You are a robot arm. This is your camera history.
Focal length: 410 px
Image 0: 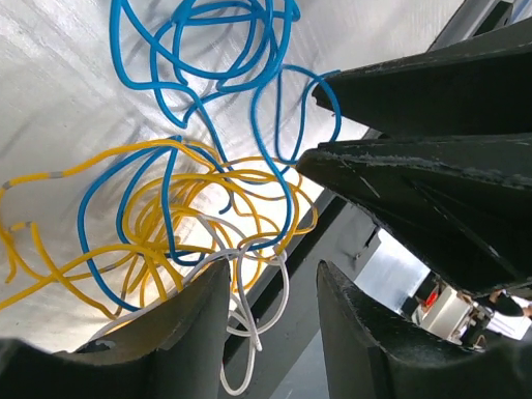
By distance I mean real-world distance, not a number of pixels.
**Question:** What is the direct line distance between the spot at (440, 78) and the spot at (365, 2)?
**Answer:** 7.6 centimeters

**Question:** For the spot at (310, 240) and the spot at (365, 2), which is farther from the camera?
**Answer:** the spot at (310, 240)

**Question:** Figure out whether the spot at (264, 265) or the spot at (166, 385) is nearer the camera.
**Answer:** the spot at (166, 385)

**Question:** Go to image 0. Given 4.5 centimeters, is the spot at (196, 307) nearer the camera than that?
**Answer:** no

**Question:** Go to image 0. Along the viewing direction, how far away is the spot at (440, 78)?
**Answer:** 13.9 centimeters

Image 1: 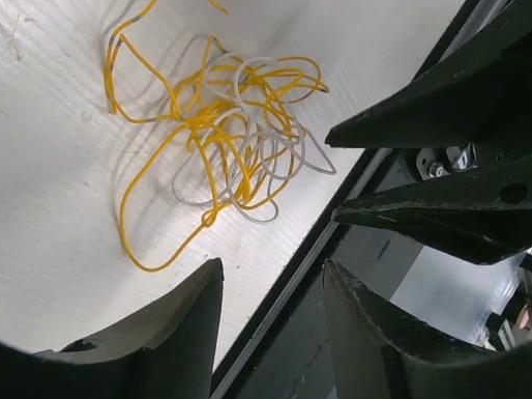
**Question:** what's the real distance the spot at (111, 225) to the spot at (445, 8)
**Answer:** 29.7 centimeters

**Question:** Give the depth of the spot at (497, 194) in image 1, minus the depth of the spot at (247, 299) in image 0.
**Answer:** -11.8 centimeters

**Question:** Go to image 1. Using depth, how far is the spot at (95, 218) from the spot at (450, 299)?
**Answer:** 49.0 centimeters

